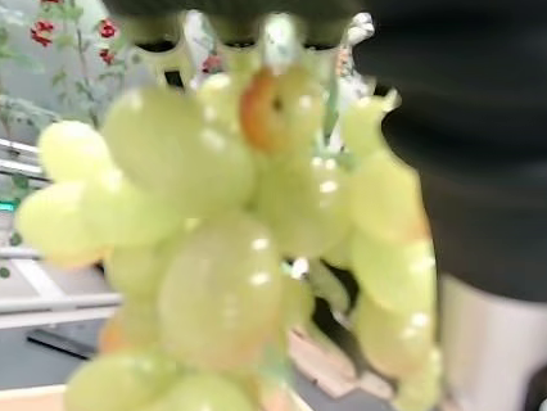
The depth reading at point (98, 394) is 12.2 cm.
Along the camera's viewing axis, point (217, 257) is 10.0 cm out.
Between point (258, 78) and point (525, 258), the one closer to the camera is point (525, 258).
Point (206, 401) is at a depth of 10.9 cm.
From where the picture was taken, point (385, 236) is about 11.9 cm away.
